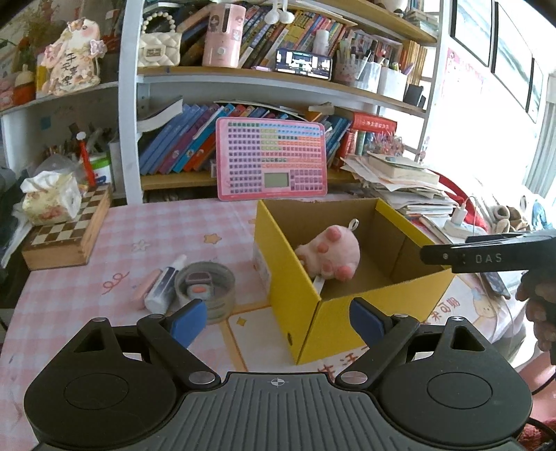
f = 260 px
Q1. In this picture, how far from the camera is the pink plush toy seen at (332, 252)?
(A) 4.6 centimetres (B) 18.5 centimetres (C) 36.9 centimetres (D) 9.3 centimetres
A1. C

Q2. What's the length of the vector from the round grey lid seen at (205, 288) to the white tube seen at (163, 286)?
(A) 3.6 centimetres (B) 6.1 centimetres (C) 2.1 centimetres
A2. B

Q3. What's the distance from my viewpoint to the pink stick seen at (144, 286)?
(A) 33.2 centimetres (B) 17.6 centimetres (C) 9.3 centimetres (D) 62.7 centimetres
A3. A

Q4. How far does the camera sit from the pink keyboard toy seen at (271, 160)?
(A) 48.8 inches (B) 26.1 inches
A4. B

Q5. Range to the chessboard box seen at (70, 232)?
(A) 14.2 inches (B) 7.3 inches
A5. A

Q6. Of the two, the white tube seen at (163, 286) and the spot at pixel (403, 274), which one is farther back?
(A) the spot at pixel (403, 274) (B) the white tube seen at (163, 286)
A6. A

